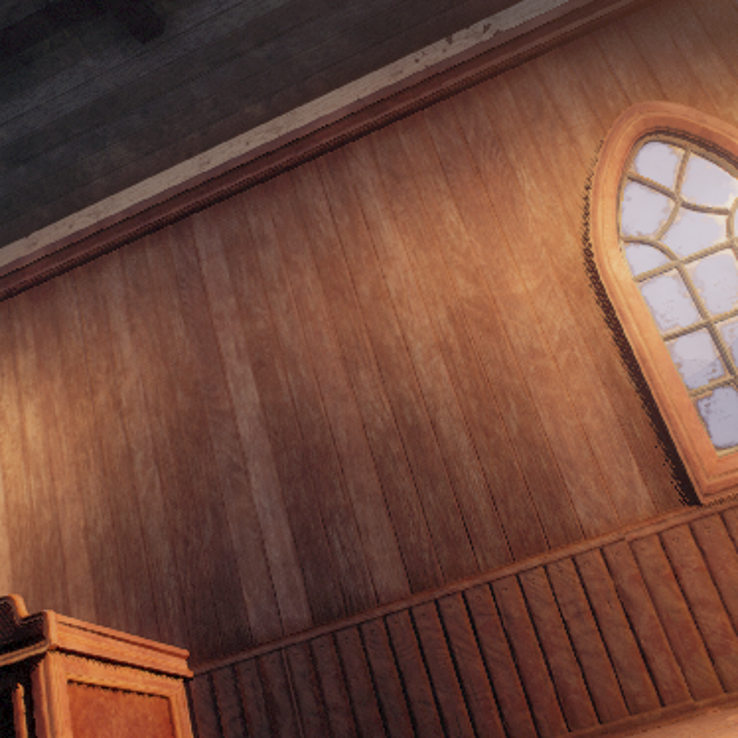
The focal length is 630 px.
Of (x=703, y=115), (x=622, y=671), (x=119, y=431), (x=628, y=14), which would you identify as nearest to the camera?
(x=622, y=671)

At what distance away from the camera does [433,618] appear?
136 inches

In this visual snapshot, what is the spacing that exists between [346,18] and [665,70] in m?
2.31

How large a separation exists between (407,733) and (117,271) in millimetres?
3559

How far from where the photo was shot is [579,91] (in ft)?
12.5

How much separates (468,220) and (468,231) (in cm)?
8

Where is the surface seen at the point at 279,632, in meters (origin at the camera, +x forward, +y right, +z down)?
(3.77, -0.50, 1.51)

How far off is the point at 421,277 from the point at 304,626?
7.12ft

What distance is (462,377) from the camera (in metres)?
3.71

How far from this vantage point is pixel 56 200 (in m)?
5.10

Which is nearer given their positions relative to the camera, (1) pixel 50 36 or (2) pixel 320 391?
(2) pixel 320 391

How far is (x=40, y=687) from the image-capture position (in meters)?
1.78

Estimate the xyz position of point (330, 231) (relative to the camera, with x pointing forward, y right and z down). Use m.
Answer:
(4.20, -0.24, -0.92)

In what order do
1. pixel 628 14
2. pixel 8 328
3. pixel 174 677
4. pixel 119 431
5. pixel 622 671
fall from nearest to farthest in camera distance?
1. pixel 174 677
2. pixel 622 671
3. pixel 628 14
4. pixel 119 431
5. pixel 8 328

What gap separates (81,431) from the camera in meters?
4.51

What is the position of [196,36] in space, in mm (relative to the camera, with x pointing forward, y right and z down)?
(4993, -1357, -2654)

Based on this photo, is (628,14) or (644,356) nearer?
(644,356)

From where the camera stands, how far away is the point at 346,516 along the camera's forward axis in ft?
12.4

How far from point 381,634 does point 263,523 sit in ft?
3.16

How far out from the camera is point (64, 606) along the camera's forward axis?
4275 millimetres

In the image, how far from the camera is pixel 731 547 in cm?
306

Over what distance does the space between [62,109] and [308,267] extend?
2.81 m

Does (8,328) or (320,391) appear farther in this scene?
(8,328)
